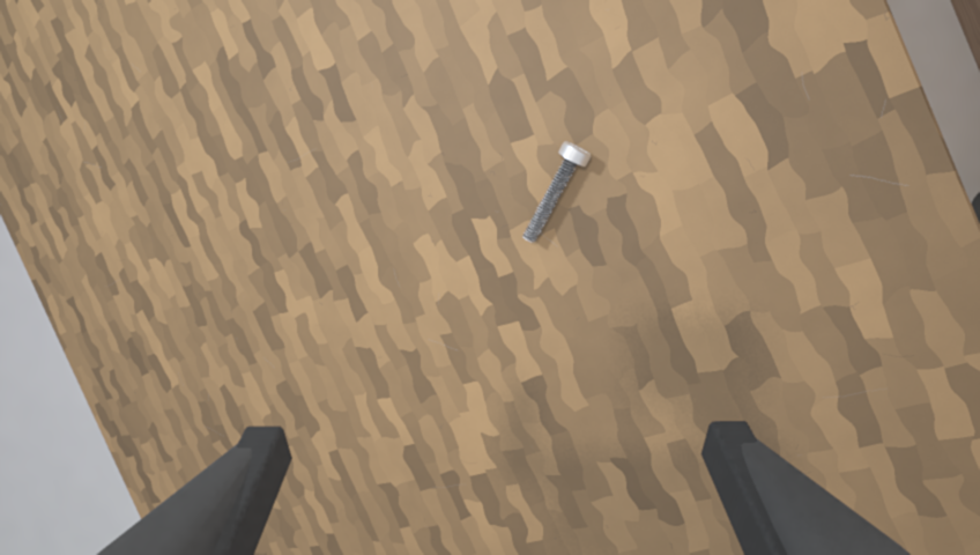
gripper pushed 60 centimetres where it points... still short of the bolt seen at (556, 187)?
no
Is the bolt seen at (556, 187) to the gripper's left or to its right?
right
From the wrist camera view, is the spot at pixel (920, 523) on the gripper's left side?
no
